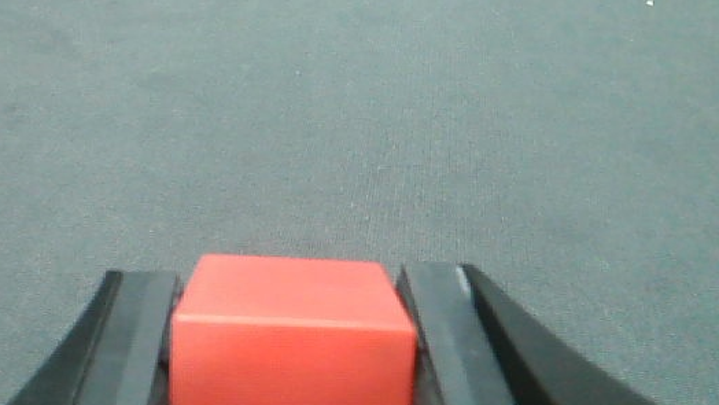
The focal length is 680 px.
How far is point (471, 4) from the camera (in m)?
0.729
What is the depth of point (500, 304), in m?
0.102
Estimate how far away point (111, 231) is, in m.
0.460
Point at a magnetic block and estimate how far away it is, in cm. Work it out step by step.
Position in the image: (295, 349)
Endpoints: (170, 367), (413, 367)
Apparent span = 413 − 170 = 243 px
Real span ≈ 3.5 cm
Depth = focal length × real span ÷ apparent span = 680 × 3.5 ÷ 243 = 9.8 cm
